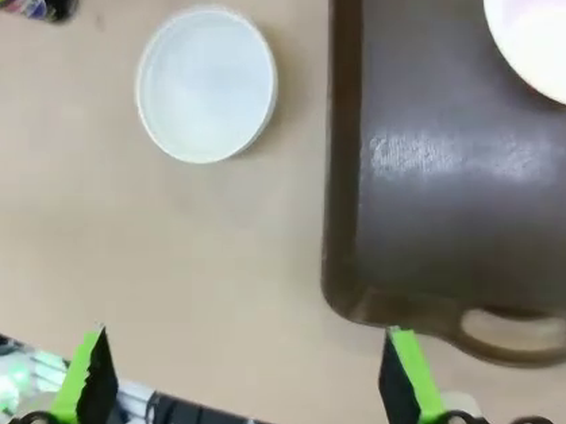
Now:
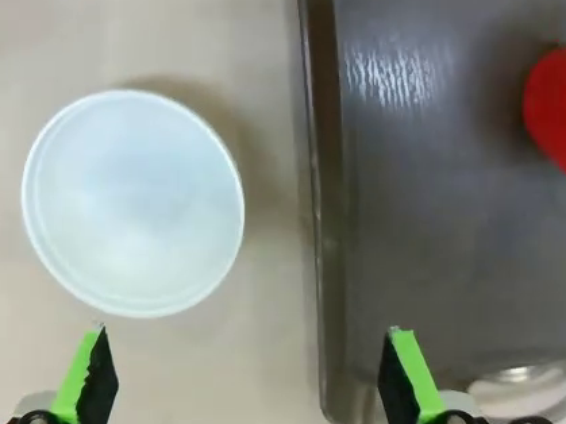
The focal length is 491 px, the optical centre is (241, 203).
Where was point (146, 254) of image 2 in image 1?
[216, 144]
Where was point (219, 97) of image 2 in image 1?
[281, 36]
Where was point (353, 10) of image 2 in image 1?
out of view
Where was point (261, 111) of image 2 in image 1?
[307, 46]
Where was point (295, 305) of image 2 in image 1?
[317, 200]
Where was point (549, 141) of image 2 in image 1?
hidden
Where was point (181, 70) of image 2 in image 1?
[259, 17]
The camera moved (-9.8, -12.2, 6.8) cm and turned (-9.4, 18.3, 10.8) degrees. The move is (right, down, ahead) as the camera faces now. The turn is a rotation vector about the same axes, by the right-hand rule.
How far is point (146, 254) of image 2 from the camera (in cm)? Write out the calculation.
Match in image 1: (216, 144)
Lens distortion: small
With the camera's turn undone = (216, 144) rotated by (9.4, -18.3, -10.8) degrees = (27, 74)
Disparity in y = 74 - 254 = -180 px
Pixels from centre = 74 - 203 = -129 px
Depth = (focal length * move down - pixels from centre * move ahead) / disparity = (491 * (-12.2) - (-129) * 6.8) / (-180) = (-5990.2 - (-877.2)) / (-180) = -5113 / (-180) = 28.4 cm
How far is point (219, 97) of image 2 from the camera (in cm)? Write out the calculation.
Match in image 1: (281, 36)
Lens distortion: too large to triangulate
Depth by eye ~ 25.5 cm
